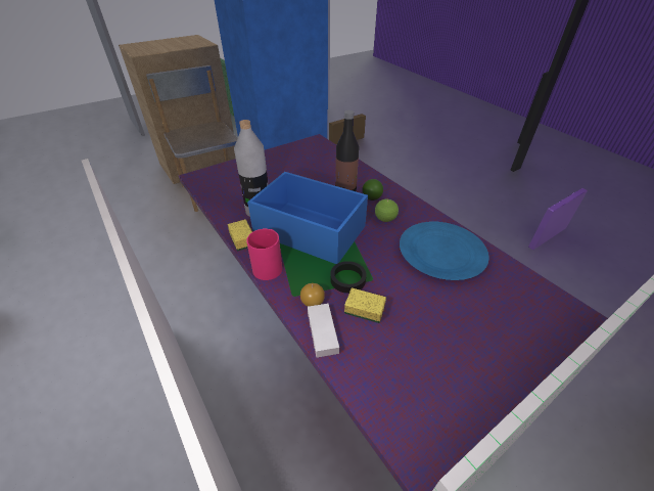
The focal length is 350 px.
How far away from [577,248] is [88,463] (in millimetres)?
2855

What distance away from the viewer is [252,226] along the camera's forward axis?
3.635 ft

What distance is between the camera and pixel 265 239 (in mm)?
987

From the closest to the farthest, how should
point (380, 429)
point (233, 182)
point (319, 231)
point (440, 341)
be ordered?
point (380, 429), point (440, 341), point (319, 231), point (233, 182)

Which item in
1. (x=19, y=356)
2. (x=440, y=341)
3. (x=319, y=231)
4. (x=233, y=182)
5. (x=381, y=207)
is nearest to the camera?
(x=440, y=341)

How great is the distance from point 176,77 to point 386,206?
2.01 meters

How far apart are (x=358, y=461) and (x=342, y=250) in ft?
2.98

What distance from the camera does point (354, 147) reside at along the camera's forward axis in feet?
3.75

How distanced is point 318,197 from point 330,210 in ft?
0.19

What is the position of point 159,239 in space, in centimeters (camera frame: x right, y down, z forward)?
(-111.8, -3.8, 237.4)

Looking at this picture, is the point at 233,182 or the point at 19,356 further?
the point at 19,356

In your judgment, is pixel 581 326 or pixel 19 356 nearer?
pixel 581 326

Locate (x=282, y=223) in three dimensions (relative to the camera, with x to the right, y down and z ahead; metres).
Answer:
(-0.129, -0.064, 1.031)

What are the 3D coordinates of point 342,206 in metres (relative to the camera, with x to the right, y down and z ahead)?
(0.051, -0.126, 1.138)

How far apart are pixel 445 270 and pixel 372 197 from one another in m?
0.37

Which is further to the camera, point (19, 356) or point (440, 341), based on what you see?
point (19, 356)

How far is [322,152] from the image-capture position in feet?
5.04

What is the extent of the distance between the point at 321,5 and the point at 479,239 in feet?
5.04

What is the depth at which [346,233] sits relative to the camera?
1011 mm

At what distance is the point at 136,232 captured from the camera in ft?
7.97

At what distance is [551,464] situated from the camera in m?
1.38

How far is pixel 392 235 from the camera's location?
1.12 m

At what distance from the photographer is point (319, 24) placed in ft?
6.24
